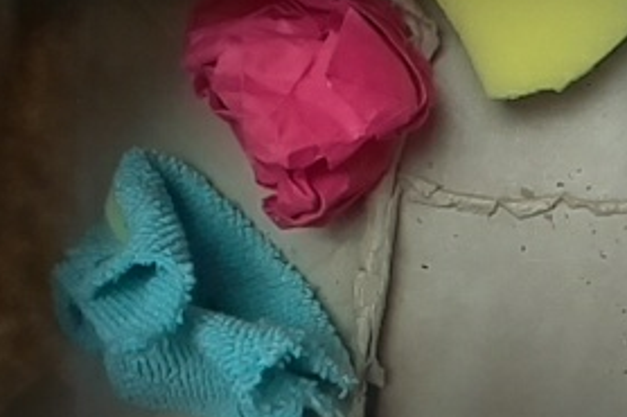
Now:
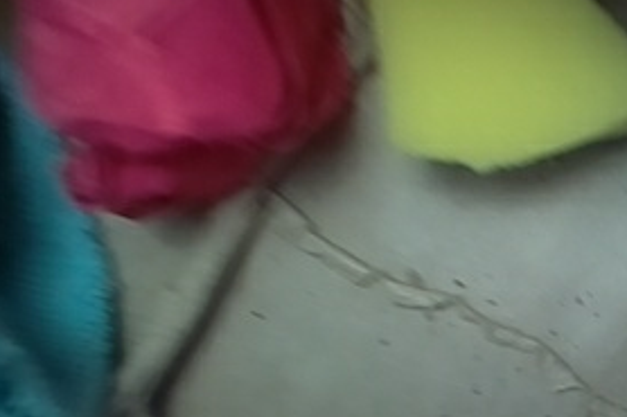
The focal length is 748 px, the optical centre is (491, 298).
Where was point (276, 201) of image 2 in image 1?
[405, 179]
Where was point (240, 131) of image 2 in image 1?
[398, 121]
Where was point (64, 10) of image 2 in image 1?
[249, 85]
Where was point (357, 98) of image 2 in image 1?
[435, 80]
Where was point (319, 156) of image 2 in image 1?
[421, 135]
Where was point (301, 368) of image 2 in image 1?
[470, 291]
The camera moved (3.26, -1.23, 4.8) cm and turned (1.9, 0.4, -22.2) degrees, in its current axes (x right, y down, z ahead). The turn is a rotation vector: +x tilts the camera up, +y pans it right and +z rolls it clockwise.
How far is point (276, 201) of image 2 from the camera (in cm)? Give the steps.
Same point in image 1: (405, 179)
Lens distortion: small
With the camera's turn undone = (405, 179) rotated by (-1.9, -0.4, 22.2) degrees = (447, 179)
Disparity in x = 447 - 276 = 171 px
Pixels from centre = 447 - 491 = -44 px
Depth = (focal length * move right - pixels from centre * move ahead) / disparity = (748 * 3.26 - (-44) * 4.8) / 171 = (2438.48 - (-211.2)) / 171 = 2649.68 / 171 = 15.5 cm
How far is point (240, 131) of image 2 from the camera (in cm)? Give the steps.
Same point in image 1: (398, 121)
Lens distortion: small
With the camera's turn undone = (398, 121) rotated by (-1.9, -0.4, 22.2) degrees = (462, 124)
Disparity in x = 462 - 240 = 222 px
Pixels from centre = 462 - 491 = -29 px
Depth = (focal length * move right - pixels from centre * move ahead) / disparity = (748 * 3.26 - (-29) * 4.8) / 222 = (2438.48 - (-139.2)) / 222 = 2577.68 / 222 = 11.6 cm
